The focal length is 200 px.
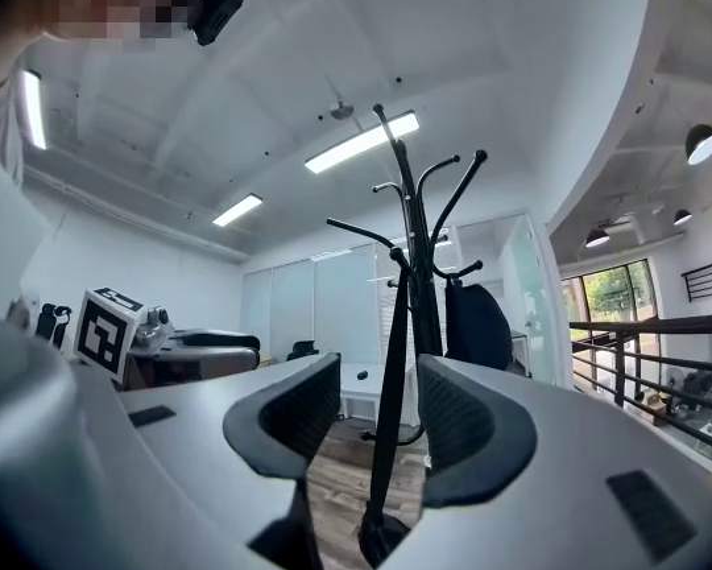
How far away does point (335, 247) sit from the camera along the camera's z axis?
3108mm

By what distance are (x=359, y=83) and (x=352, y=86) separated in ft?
0.268

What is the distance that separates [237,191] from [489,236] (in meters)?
4.251

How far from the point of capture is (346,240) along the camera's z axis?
9.924 ft

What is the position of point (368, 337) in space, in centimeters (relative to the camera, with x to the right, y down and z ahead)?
(15.9, 69.2, 261.7)

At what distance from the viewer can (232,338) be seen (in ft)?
0.729

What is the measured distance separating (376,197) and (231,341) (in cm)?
303.5

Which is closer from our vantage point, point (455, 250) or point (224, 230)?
point (455, 250)

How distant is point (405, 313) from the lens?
1.010ft

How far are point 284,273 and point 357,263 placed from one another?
5.163 ft

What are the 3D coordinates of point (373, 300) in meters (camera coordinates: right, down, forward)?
(0.235, 0.204, 2.649)

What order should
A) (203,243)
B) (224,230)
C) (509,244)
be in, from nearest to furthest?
(509,244), (203,243), (224,230)

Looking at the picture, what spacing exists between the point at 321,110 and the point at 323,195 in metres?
1.560

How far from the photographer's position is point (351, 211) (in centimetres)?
306.6

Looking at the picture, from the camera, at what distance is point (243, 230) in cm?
380.3

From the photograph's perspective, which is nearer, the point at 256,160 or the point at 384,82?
the point at 384,82

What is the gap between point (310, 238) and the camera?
11.246ft

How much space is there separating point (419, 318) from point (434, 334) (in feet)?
0.125

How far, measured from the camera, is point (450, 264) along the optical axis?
7.224 feet

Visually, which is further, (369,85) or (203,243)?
(203,243)

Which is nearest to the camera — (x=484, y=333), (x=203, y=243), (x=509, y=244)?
(x=484, y=333)

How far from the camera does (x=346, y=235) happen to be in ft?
9.992

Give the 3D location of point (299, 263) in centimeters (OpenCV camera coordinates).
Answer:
(-99.1, -37.2, 346.3)
